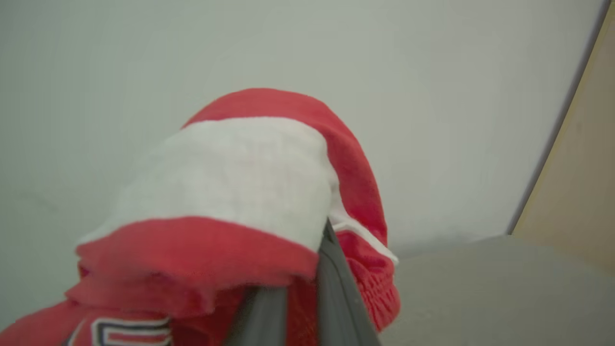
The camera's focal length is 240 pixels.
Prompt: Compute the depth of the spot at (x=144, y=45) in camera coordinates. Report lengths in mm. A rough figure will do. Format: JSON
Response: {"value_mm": 256}

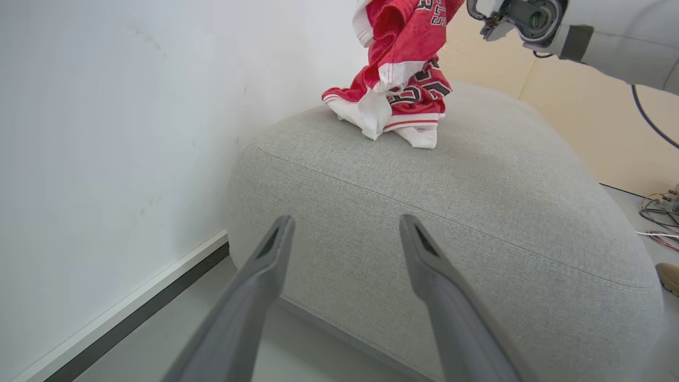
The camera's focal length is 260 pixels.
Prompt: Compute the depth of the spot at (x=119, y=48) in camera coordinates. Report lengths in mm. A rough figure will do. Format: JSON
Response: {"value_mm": 288}

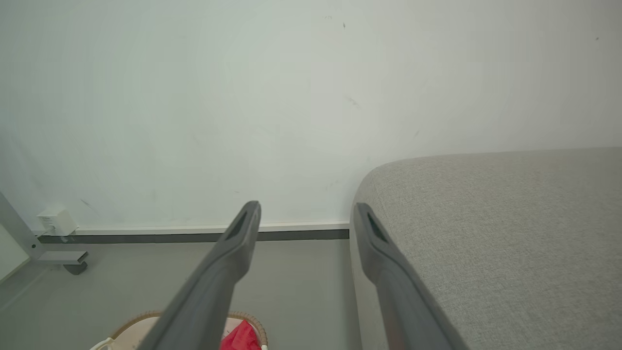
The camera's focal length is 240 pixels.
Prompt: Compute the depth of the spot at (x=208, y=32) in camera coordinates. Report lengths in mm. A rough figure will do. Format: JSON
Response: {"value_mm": 509}

